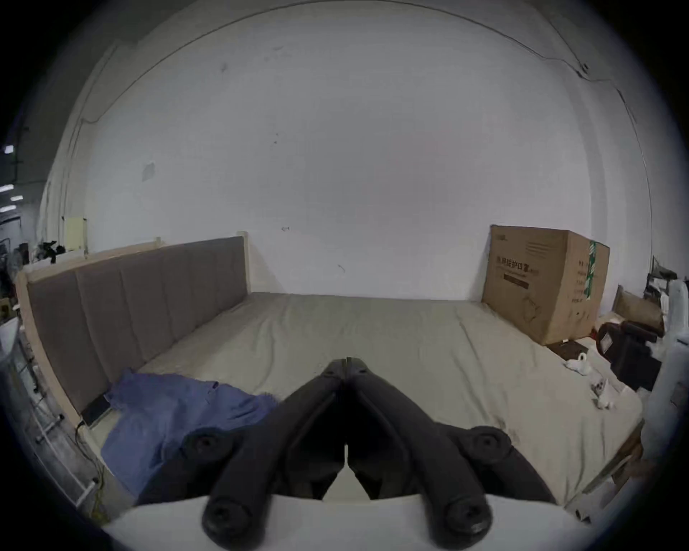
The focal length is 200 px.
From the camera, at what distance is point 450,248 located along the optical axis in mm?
1084

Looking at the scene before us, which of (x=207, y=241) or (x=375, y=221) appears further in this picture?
(x=375, y=221)

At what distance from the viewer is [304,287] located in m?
1.200

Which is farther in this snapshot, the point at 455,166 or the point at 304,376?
the point at 455,166

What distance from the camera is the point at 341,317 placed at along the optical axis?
2.933 feet

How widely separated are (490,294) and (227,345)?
137.4 cm

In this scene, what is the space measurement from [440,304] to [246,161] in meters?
1.442

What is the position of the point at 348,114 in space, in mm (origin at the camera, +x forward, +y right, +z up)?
(936, 20, 935)

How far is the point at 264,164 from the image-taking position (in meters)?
1.044

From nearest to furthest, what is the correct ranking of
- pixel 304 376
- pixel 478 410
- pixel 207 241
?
pixel 478 410 < pixel 304 376 < pixel 207 241

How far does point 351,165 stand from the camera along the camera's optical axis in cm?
101.7

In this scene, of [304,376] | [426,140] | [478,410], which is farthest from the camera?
[426,140]

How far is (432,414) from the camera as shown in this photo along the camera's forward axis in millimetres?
368

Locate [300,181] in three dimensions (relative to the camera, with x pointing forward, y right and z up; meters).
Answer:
(1.059, -0.250, 0.538)

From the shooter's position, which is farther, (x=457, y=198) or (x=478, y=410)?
(x=457, y=198)

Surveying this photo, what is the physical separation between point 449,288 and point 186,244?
54.29 inches

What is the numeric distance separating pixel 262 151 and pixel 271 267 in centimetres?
72.1

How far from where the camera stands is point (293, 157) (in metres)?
1.025

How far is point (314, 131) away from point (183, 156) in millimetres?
1032

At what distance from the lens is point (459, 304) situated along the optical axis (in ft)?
3.514

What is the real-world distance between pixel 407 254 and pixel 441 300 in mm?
353

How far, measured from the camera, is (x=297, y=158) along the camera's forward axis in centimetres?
102.6

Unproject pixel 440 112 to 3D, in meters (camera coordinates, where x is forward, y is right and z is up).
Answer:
(0.870, 0.570, 0.979)
